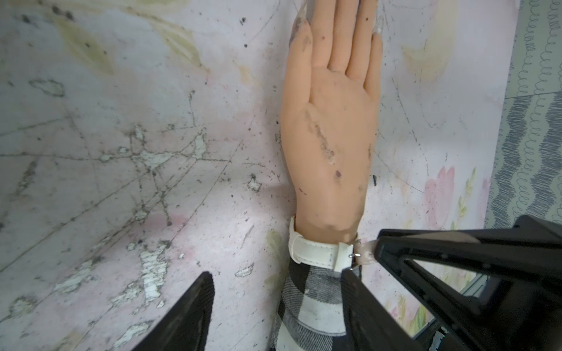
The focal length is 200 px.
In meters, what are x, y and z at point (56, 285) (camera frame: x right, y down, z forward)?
(-0.109, 0.053, 0.097)

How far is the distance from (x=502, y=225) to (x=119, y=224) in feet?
2.50

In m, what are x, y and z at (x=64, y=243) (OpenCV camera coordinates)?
(-0.105, 0.033, 0.097)

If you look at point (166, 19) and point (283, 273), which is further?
point (283, 273)

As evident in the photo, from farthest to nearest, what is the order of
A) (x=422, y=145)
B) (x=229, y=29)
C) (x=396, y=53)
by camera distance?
(x=422, y=145), (x=396, y=53), (x=229, y=29)

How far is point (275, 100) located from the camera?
145 millimetres

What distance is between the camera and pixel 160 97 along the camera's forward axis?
0.359 ft

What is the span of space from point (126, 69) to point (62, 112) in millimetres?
33

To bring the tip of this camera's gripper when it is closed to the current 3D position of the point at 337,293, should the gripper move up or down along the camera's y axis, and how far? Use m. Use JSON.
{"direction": "down", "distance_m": 0.024}

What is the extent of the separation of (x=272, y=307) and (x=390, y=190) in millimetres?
179

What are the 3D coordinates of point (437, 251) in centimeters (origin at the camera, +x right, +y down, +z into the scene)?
(8.6, 4.0, 10.6)

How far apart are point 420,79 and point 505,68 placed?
1.077ft

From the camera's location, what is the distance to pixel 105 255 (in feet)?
0.35

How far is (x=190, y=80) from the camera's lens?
0.12 m

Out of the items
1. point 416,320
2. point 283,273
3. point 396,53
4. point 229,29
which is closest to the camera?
point 229,29

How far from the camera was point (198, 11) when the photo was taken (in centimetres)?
11.4

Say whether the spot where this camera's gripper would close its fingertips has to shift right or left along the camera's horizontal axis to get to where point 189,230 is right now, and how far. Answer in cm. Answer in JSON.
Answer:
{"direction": "left", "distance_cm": 5.6}

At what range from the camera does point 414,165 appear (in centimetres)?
25.9

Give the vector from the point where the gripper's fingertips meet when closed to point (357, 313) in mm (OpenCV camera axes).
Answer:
(32, 2, -17)

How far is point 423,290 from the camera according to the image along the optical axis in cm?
11.3

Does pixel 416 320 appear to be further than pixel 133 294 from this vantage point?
Yes

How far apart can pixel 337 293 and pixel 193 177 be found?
11.6 cm

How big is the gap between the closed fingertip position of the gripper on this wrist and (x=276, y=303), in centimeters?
9.4

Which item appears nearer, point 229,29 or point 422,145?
point 229,29

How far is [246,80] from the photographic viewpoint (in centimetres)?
13.2

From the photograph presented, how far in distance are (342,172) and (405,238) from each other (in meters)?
0.05

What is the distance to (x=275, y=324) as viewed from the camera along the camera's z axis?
16.0 centimetres
